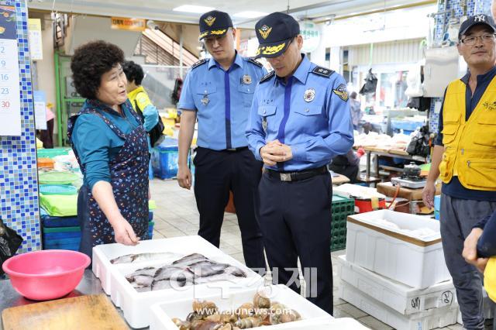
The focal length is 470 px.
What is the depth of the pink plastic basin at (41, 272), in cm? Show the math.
Opposite edges: (2, 265), (89, 265)
Real span ~ 31.4 cm
Span in pixels = 89 - 2 = 87 px
Depth = focal length * real span / span in pixels = 470 * 31.4 / 87 = 169.6 cm
